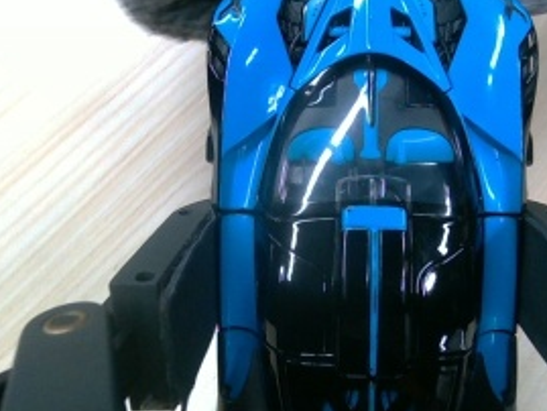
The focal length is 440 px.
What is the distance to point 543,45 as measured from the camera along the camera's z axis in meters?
0.17

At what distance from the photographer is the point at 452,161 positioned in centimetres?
7.7

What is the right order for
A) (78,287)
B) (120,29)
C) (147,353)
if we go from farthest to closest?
1. (120,29)
2. (78,287)
3. (147,353)

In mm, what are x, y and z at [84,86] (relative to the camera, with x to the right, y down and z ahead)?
(-77, -49, 190)

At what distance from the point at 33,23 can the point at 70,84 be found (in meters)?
0.04

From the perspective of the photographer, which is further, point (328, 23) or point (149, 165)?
point (149, 165)

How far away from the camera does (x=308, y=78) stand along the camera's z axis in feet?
0.27

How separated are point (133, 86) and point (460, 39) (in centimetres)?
14.4

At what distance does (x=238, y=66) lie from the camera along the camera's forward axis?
8.3cm

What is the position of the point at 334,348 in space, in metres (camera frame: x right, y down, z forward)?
(0.010, 0.024, 0.074)

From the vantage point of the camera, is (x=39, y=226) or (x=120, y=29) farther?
(x=120, y=29)

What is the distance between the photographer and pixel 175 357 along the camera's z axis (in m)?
0.07

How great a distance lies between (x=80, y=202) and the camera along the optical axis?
0.17 m

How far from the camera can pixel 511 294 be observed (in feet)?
0.26

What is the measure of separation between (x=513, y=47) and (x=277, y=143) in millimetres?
47

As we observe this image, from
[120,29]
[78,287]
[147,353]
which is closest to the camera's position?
[147,353]

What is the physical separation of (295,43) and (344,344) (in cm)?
5.5

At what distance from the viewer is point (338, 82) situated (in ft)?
0.27

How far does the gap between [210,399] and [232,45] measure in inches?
4.12

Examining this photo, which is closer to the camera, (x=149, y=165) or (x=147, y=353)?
(x=147, y=353)

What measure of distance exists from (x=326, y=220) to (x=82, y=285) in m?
0.12

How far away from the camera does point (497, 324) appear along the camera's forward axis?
7.7 centimetres

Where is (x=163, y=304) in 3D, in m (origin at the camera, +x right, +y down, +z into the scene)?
(-0.016, 0.014, 0.066)
